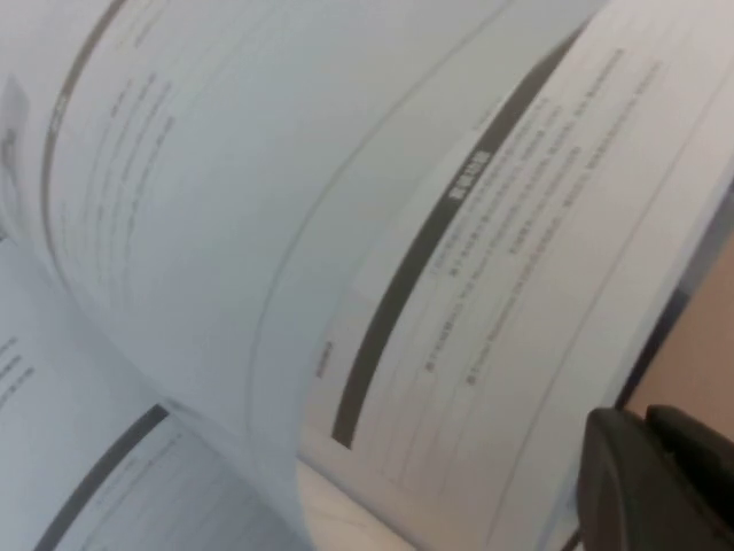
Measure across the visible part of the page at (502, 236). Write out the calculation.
Real span ≈ 8.0 cm
Opposite edges: (415, 194), (659, 314)
Apparent span = √((659 - 415)² + (314 - 194)²) = 272 px
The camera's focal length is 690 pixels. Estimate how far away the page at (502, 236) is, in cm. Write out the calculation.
Depth = focal length × real span / apparent span = 690 × 8.0 / 272 = 20.3 cm
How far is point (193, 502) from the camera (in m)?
0.218
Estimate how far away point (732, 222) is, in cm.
18.7
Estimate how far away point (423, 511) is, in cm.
18.6
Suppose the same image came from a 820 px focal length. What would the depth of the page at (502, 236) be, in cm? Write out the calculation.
Depth = focal length × real span / apparent span = 820 × 8.0 / 272 = 24.1 cm
